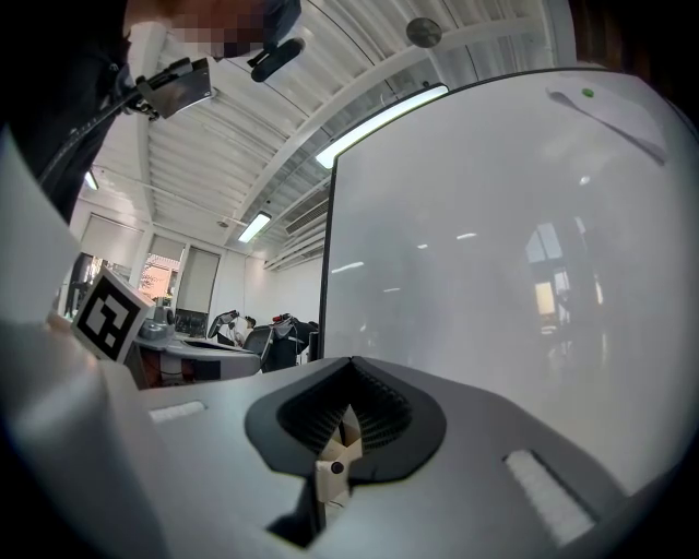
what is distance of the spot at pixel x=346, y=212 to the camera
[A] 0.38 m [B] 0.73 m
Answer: A
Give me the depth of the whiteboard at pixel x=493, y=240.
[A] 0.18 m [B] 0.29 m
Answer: A
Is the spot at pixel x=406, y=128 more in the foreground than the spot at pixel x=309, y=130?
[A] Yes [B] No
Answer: A
